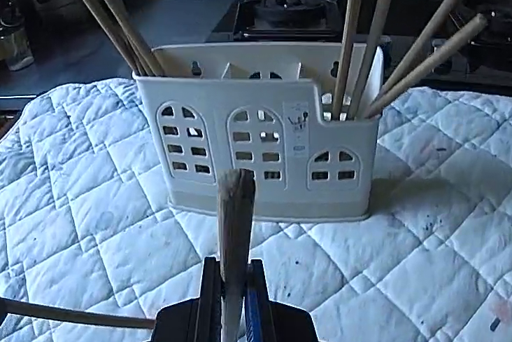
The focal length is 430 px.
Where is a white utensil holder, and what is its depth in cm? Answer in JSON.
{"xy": [226, 106], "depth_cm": 32.2}
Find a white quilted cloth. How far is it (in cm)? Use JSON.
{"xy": [471, 238], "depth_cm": 33.2}
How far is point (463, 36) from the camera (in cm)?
22.8
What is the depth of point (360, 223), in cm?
36.9
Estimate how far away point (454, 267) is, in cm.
31.3
